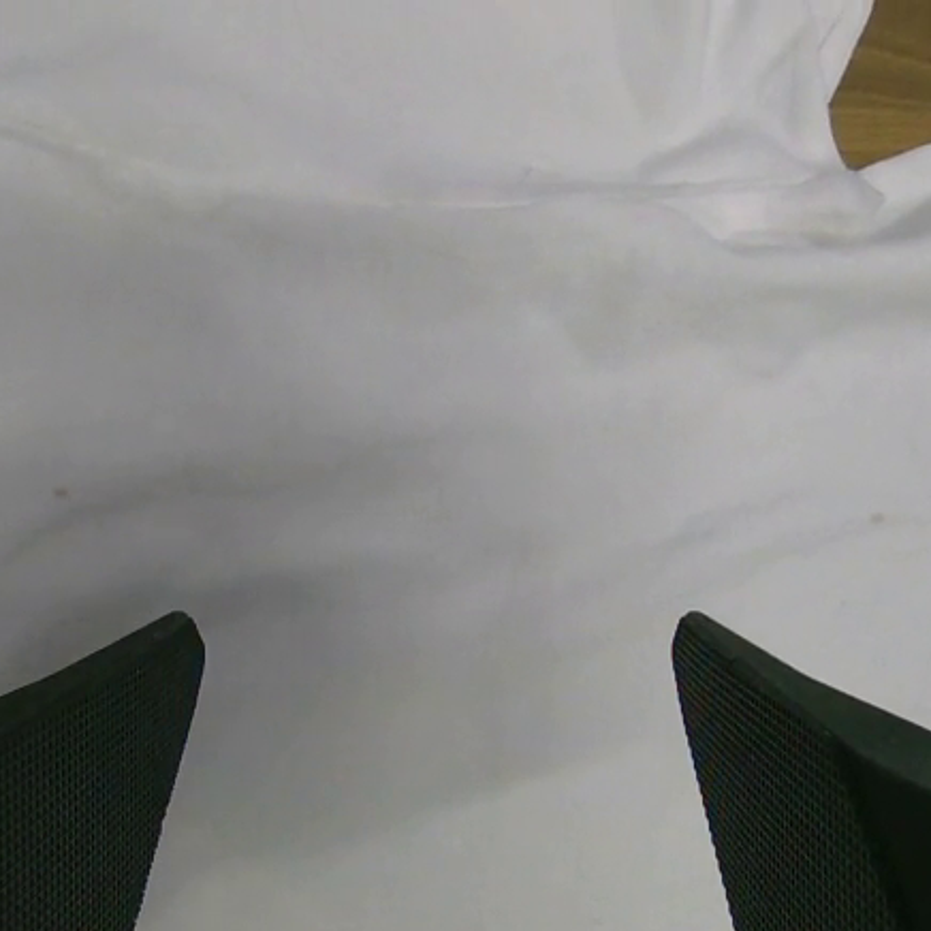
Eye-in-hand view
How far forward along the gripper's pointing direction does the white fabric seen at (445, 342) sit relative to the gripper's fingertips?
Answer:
7.5 centimeters
